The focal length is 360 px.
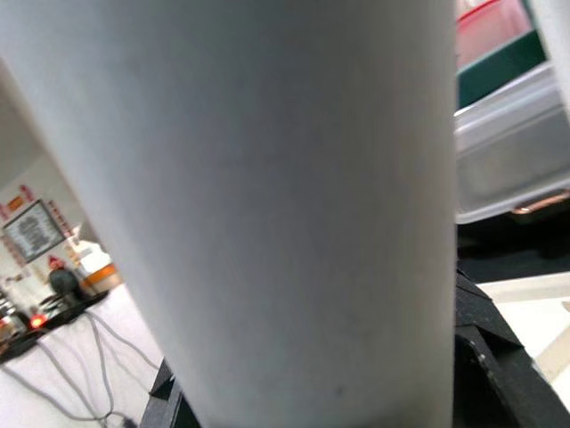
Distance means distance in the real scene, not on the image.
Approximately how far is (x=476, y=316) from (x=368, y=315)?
0.088 ft

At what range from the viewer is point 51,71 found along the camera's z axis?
4.7 centimetres

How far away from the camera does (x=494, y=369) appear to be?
0.06 metres

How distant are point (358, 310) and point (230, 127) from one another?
3.4 cm

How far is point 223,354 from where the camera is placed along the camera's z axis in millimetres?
60

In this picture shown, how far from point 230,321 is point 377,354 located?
0.03 metres

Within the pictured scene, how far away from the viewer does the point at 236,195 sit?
0.159ft

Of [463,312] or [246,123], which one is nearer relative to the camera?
[246,123]

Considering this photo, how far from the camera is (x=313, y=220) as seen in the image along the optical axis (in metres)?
0.05

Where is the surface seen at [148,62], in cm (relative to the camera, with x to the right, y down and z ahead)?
(-1.7, -1.8, 4.4)

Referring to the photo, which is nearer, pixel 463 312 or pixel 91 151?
pixel 91 151

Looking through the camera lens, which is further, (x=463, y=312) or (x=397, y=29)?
(x=463, y=312)

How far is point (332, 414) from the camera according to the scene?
0.07 meters

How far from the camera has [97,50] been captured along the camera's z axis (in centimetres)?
4.4

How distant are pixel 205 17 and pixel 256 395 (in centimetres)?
5.9

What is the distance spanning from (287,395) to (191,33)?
58mm

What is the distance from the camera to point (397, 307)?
59mm

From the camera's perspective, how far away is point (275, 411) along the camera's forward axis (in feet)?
0.21

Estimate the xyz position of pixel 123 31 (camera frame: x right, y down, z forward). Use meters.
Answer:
(-0.019, -0.021, 0.042)

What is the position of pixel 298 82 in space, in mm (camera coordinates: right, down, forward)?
(2, -16, 45)

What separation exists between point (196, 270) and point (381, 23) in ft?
0.14
